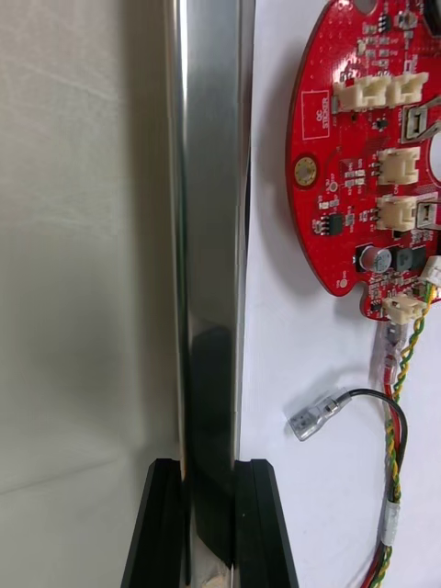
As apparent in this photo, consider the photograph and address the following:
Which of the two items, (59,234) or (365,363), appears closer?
(59,234)

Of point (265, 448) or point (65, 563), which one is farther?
point (265, 448)

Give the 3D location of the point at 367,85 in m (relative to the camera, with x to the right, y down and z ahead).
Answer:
(0.039, -0.053, 0.091)

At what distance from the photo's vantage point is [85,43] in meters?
0.07

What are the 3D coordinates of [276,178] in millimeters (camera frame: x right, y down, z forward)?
(19, -34, 108)

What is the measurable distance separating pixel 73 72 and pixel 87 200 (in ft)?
0.09

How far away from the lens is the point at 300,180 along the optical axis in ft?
0.32

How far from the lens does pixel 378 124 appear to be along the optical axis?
0.10 metres

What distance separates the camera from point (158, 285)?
95 millimetres

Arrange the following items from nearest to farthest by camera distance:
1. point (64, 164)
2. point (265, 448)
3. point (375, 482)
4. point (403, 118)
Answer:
point (64, 164)
point (403, 118)
point (265, 448)
point (375, 482)

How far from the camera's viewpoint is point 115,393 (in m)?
0.10

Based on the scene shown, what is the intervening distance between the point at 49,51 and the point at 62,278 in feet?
0.16

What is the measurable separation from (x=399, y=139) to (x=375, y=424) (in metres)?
0.12

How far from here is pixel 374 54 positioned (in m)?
0.09

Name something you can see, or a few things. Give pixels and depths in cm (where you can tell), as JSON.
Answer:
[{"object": "black cable", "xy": [401, 422]}, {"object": "round red circuit board", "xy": [358, 155], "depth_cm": 10.2}]

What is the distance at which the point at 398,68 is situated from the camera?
0.10 metres

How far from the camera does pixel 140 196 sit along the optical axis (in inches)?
3.44
